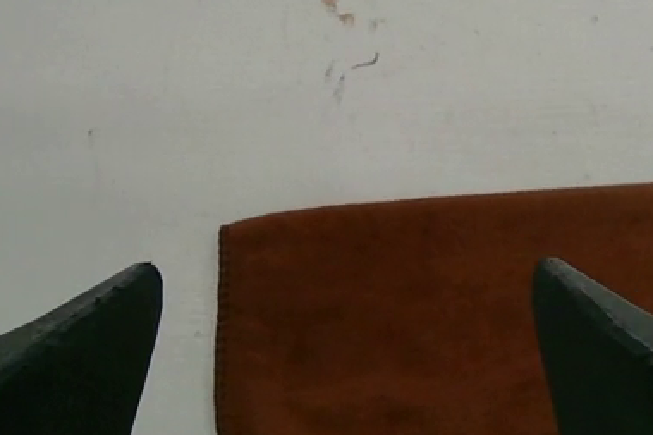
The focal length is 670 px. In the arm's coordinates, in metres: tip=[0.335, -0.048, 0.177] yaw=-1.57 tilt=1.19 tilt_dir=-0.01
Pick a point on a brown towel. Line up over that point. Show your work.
Brown towel: pixel (378, 365)
Going straight down, the gripper lands at: (354, 338)
Gap right in the picture ≈ 0.011 m
Gap up in the picture ≈ -0.012 m
Picture right, in the arm's axes = (cos(yaw), sin(yaw)) = (cos(-1.57), sin(-1.57)) = (0.001, -1.000)
Picture up, in the arm's axes = (-sin(yaw), cos(yaw)) = (1.000, 0.001)
Move = gap right · picture right + gap up · picture up = 0.011 · (0.001, -1.000) + (-0.012) · (1.000, 0.001) = (-0.012, -0.011) m
Goal = tip + move = (0.335, -0.048) + (-0.012, -0.011) = (0.323, -0.059) m
Length of the move = √((-0.012)² + (-0.011)²) = 0.016 m
Lined up before moving (within 0.02 m)? 0.016 < 0.02, so yes
